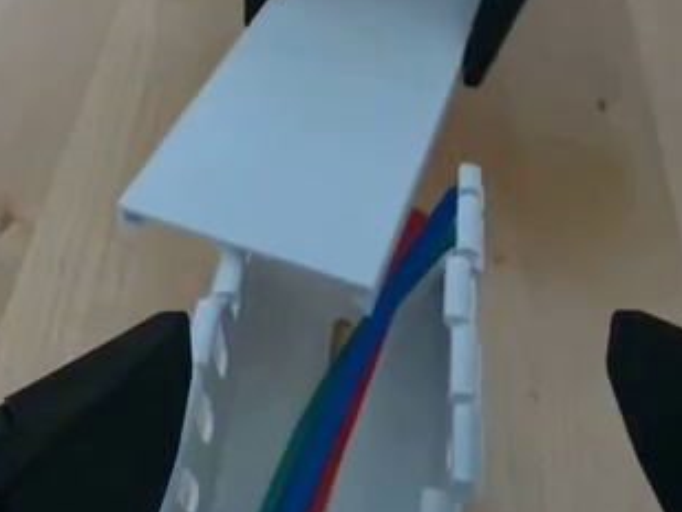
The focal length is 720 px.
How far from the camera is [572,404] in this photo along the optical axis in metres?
0.165

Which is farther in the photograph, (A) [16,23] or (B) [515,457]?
(A) [16,23]

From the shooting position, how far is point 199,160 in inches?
4.94

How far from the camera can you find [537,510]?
153 millimetres

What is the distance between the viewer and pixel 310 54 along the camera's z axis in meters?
0.141

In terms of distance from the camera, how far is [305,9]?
0.148 metres

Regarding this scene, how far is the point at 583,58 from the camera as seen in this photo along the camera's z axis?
0.224 metres

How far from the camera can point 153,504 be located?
0.092 m

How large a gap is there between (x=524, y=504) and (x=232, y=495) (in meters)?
0.061

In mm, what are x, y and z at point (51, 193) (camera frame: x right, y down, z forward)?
(-78, -17, 192)

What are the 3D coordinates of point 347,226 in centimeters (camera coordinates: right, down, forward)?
(0.1, -0.5, 12.0)

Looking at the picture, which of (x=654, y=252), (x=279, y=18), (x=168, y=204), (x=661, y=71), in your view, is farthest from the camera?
(x=661, y=71)

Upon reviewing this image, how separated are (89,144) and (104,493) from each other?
143mm

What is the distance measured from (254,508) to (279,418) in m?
0.018

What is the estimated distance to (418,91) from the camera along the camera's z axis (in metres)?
0.138

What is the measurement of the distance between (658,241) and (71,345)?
15.1 centimetres

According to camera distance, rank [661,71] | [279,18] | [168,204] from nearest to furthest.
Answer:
[168,204] → [279,18] → [661,71]

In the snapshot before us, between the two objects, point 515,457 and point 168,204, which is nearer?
point 168,204

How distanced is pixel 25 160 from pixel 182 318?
12.0 cm

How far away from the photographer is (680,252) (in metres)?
0.187

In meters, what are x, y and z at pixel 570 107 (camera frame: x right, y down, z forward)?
(0.069, -0.045, 0.213)

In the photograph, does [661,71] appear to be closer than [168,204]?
No

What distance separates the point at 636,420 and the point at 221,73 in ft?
0.308
